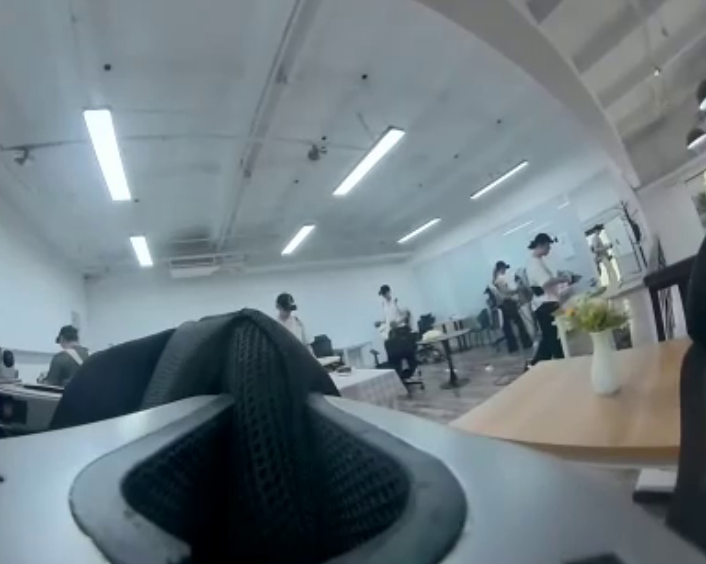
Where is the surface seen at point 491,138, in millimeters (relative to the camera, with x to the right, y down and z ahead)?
(2701, -2549, 4832)

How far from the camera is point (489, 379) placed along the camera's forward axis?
387.0cm

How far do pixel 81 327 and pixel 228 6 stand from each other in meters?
5.495

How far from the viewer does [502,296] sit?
193.91 inches

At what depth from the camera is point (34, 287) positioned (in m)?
2.109

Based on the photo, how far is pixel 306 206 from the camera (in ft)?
17.213

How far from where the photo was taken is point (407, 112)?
11.761 feet

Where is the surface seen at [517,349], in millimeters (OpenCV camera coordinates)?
(2997, 1219, 4962)

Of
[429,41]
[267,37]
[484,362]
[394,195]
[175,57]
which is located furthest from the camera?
[394,195]

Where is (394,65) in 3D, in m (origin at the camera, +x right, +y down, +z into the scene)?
(0.604, -2.383, 2.694)

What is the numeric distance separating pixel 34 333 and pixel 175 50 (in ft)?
12.434

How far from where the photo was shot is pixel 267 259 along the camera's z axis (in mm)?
5661

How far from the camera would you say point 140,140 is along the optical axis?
2.114 metres

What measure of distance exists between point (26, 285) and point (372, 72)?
5035mm

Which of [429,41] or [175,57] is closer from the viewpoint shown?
[175,57]

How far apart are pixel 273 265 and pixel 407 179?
3.289 m

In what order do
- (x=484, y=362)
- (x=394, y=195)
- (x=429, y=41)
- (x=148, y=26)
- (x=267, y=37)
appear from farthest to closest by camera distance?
(x=394, y=195) > (x=484, y=362) > (x=429, y=41) > (x=267, y=37) > (x=148, y=26)

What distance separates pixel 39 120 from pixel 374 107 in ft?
12.317

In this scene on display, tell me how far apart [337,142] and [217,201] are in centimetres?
204.1

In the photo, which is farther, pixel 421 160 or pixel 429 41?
pixel 421 160

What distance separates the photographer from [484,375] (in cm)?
414.0

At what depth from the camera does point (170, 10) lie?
112.9cm
